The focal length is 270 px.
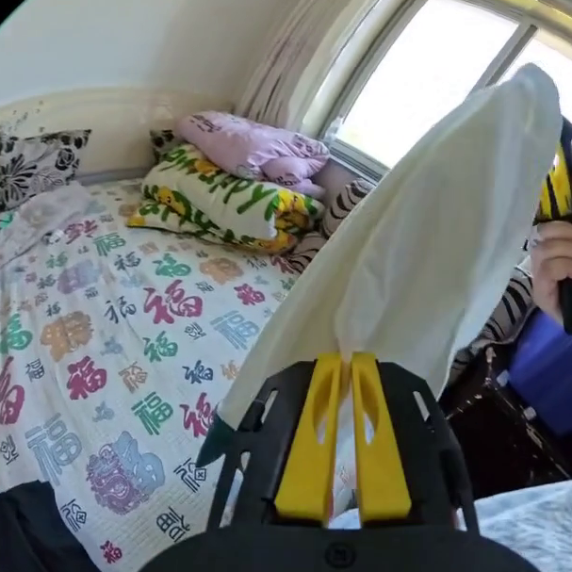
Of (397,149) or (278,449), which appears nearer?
(278,449)

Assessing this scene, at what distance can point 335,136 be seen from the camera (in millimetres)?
1533

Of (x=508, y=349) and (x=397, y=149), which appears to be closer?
(x=508, y=349)

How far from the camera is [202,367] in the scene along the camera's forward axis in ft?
2.335

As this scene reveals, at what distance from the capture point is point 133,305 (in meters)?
0.812

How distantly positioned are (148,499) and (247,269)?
3.074ft

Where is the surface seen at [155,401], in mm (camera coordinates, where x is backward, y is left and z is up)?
(-585, 338, -262)

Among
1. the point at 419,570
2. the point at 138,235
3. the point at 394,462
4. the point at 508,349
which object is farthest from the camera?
the point at 138,235

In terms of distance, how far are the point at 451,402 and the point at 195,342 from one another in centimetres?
88.7

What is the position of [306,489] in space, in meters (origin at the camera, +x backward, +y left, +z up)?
(-0.055, -0.003, -0.052)

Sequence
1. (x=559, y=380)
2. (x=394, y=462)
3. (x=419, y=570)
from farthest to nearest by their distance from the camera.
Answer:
(x=559, y=380) → (x=394, y=462) → (x=419, y=570)

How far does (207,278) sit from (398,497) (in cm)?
105.8

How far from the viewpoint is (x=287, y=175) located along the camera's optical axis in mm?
1194

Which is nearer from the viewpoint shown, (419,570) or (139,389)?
(419,570)

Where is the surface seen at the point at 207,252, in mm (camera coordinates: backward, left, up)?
(-1202, 353, 159)

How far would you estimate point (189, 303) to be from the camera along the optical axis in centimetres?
89.9

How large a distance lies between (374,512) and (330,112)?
1.941m

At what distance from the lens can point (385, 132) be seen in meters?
1.428

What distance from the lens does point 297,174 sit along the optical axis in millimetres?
1213

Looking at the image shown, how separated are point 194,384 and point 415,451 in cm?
69.5

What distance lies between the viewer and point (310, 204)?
1.302 metres

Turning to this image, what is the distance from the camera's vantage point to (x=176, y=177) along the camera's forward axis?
1.227 m

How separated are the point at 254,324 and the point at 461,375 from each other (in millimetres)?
828
